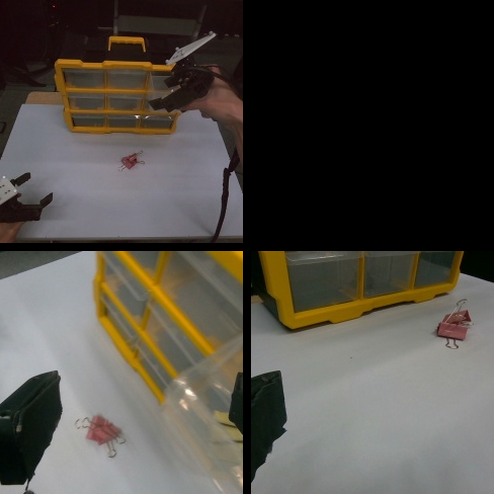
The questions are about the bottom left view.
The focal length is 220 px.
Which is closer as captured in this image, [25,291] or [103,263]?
[103,263]

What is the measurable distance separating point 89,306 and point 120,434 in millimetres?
302

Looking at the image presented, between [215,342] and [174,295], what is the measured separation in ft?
0.236

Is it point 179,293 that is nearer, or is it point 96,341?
point 179,293

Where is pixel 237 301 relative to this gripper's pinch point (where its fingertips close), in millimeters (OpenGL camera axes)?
(82, 63, -60)

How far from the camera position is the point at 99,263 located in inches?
14.28

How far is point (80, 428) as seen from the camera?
1.327 feet

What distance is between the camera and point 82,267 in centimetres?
56.6

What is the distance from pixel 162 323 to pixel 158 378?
0.138 meters

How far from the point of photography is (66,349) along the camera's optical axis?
46.8 centimetres

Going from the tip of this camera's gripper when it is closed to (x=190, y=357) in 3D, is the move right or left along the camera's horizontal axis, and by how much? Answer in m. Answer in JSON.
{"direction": "right", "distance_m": 0.073}

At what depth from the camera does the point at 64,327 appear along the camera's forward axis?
49.0 cm

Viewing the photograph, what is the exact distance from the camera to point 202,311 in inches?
8.85

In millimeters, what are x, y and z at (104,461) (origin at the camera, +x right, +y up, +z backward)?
(-29, -155, -385)

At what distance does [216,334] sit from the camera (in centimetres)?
22.3

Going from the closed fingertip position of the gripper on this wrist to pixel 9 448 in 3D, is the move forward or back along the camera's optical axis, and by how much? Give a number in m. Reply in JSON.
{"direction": "back", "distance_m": 0.050}

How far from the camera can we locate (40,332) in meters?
0.481

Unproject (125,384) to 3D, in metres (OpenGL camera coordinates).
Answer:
(0.009, -0.023, -0.445)

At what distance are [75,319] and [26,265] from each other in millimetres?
1171

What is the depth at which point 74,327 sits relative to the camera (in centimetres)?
49.2

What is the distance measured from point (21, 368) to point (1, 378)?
4.2cm

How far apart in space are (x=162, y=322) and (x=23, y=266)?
1.436 meters

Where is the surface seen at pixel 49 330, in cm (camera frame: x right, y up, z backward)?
(-15.9, 9.3, -48.5)

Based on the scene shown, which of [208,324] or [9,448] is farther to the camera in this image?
[208,324]

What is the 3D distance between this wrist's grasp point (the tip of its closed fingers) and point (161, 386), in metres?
0.297

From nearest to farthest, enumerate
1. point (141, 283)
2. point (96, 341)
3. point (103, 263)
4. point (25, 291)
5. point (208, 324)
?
point (208, 324) < point (141, 283) < point (103, 263) < point (96, 341) < point (25, 291)

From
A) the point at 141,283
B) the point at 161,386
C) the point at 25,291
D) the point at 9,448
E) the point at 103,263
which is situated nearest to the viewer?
the point at 9,448
